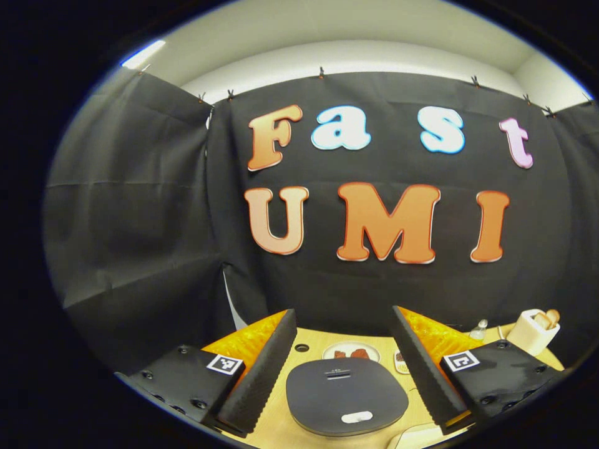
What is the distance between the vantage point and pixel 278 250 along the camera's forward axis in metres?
0.868

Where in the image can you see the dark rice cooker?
[347,396]

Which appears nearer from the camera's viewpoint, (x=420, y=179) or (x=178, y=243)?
(x=420, y=179)

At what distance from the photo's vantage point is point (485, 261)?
1.638 feet

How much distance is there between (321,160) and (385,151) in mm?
249

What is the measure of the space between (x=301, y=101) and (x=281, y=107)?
10.1cm

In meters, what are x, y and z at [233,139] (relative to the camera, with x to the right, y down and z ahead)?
(-0.367, -0.499, 0.927)

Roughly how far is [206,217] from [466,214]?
1.170 meters

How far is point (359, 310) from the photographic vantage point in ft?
2.373

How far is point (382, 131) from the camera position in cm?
63.3

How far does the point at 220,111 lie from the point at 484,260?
5.146 ft

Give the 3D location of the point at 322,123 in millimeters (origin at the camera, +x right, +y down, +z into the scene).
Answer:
(74, -478, 727)

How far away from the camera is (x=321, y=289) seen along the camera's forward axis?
0.795 m

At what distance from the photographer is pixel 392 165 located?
630 mm

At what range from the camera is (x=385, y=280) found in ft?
2.202

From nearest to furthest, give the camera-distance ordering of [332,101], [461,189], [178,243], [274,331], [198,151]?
1. [274,331]
2. [461,189]
3. [332,101]
4. [178,243]
5. [198,151]

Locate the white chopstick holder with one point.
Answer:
[534,332]

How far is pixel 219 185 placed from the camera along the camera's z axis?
3.193ft

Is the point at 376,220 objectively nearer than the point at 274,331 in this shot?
No
